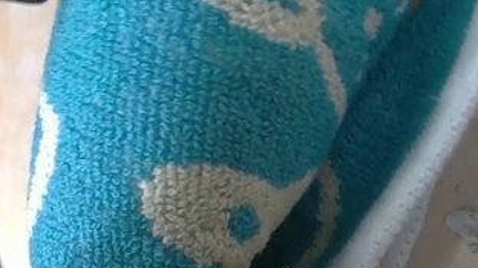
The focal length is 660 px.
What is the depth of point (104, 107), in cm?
9.5
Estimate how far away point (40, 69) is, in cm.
22.6
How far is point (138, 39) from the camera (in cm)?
9.2
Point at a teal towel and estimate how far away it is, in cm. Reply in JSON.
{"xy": [264, 8], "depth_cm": 9.1}
